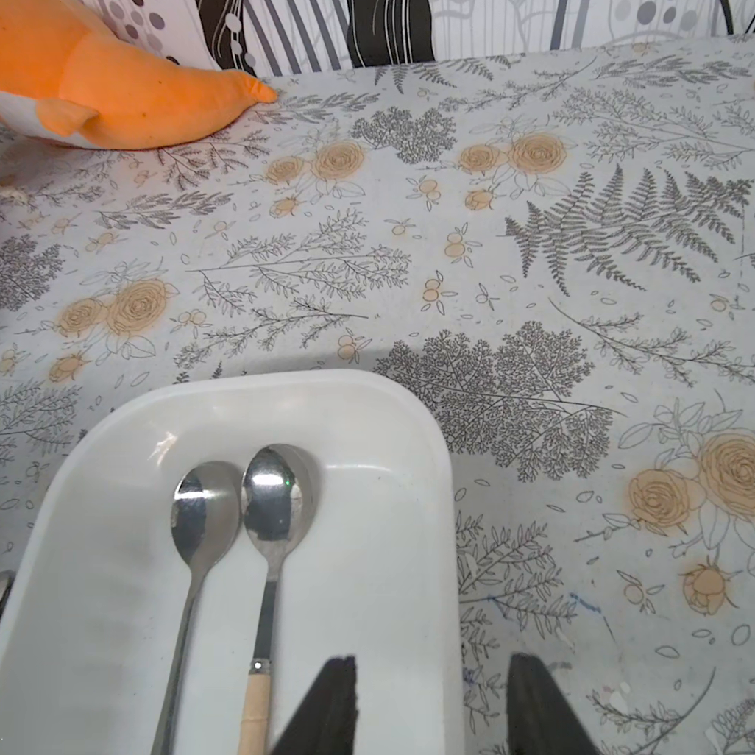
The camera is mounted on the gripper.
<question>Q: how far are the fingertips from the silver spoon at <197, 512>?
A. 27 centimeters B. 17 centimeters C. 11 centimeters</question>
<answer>B.</answer>
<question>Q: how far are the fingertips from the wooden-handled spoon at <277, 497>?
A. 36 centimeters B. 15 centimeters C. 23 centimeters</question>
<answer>B.</answer>
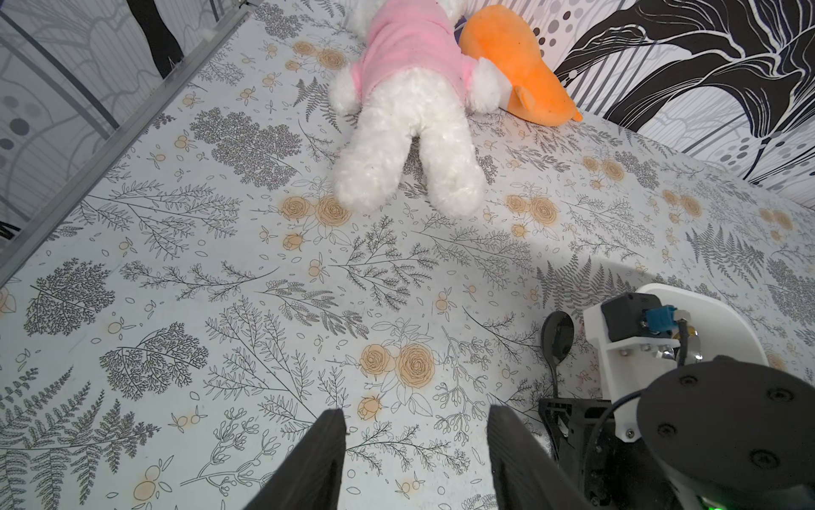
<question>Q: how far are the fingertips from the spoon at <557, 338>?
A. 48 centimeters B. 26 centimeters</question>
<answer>B.</answer>
